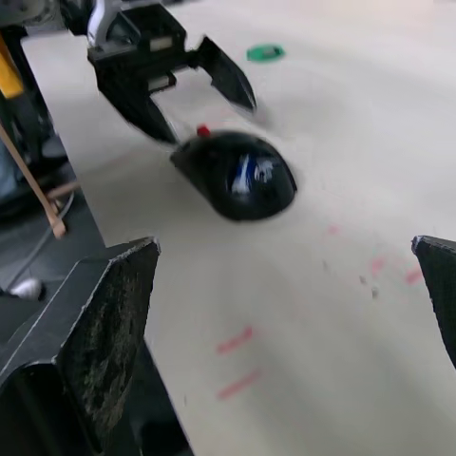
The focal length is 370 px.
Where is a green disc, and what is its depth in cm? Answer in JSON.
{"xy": [266, 52], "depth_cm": 46.4}
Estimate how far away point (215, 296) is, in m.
0.20
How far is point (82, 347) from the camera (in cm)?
6.1
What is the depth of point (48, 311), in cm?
6.2
